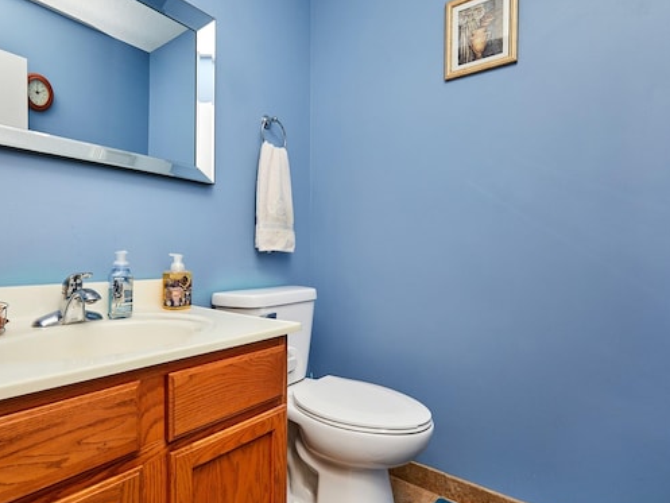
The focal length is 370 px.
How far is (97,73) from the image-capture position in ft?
3.29

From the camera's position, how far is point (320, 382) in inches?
52.9

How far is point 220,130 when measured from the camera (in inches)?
52.5

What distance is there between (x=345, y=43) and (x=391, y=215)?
806mm

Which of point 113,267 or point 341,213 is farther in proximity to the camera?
point 341,213

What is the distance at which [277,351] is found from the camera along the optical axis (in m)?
0.85

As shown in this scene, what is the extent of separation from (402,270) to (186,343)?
40.3 inches

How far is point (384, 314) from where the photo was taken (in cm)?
157

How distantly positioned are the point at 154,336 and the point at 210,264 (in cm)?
42

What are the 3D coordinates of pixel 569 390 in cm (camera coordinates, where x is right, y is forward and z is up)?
(72, 123, -43)

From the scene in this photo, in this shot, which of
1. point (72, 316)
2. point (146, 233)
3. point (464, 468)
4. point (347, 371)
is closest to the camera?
point (72, 316)

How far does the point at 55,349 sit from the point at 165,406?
356 mm

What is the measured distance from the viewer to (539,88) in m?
1.29

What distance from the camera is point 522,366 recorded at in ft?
4.28

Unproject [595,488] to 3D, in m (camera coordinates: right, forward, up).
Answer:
(0.77, 1.19, -0.71)

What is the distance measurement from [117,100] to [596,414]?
5.55 feet

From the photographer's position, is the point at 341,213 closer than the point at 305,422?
No

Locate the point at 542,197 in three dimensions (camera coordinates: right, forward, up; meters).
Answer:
(0.66, 1.28, 0.17)

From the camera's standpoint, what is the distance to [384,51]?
5.23 feet

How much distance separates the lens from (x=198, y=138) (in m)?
1.25

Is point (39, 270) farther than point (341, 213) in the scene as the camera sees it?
No

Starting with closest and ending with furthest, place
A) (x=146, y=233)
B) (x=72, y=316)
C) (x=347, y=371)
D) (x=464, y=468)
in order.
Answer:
1. (x=72, y=316)
2. (x=146, y=233)
3. (x=464, y=468)
4. (x=347, y=371)

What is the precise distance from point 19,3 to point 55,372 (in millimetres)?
948
